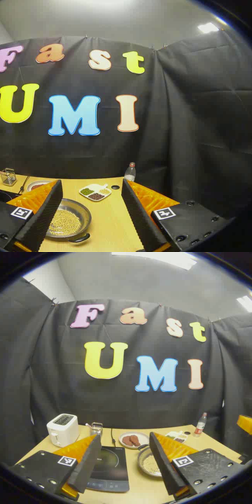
- whether the pot @ (67, 221) is farther from the viewer than the point at (196, 130)
1. No
2. Yes
- 1.
- How far is the pot @ (67, 221) to the point at (111, 169)?
1. 572 mm
2. 972 mm
3. 1652 mm
- 1.
- Estimate the distance between the camera and the point at (12, 61).
1. 169 mm
2. 306 mm
3. 555 mm
4. 93 mm
- 3.
- What distance is there between the point at (12, 61) and the point at (69, 114)?
1. 777 mm
2. 2221 mm
3. 459 mm
4. 1314 mm
- 1.
- distance from camera to the point at (69, 114)?
1. 756 mm
2. 495 mm
3. 324 mm
- 1.
- What's the z-distance of the point at (168, 168) from the camera?
1. 413 mm
2. 1882 mm
3. 4017 mm
4. 882 mm
- 4.
- Along the viewing direction, how far away is the point at (83, 148)?
1. 800 mm
2. 449 mm
3. 1425 mm
- 1.
- Estimate the distance between the camera and the point at (111, 169).
1. 97 mm
2. 202 mm
3. 880 mm
4. 422 mm
- 3.
